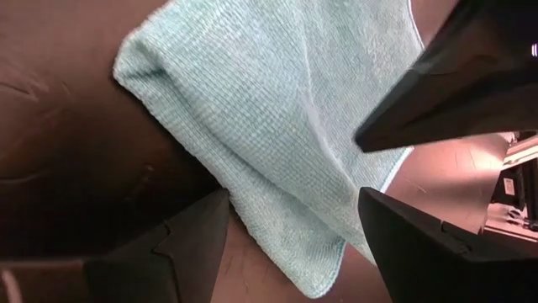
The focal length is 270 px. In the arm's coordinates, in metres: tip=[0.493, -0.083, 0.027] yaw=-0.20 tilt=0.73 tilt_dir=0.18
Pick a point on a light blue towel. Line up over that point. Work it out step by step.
Light blue towel: at (261, 76)
Going straight down, the gripper lands at: (275, 195)
Gap right in the image ≈ -0.013 m
Gap up in the image ≈ 0.048 m
Image right, in the arm's axes = (cos(yaw), sin(yaw)) = (cos(-0.20), sin(-0.20)) = (0.980, -0.199)
Image up, in the arm's axes = (-sin(yaw), cos(yaw)) = (0.199, 0.980)
Move = gap right × image right + gap up × image up = -0.013 × (0.980, -0.199) + 0.048 × (0.199, 0.980) = (-0.003, 0.050) m
Target = tip + move = (0.493, -0.083) + (-0.003, 0.050) = (0.490, -0.033) m
Length of the move = √((-0.003)² + 0.050²) = 0.050 m
Lined up already (within 0.02 m)? 0.050 ≥ 0.02, so no
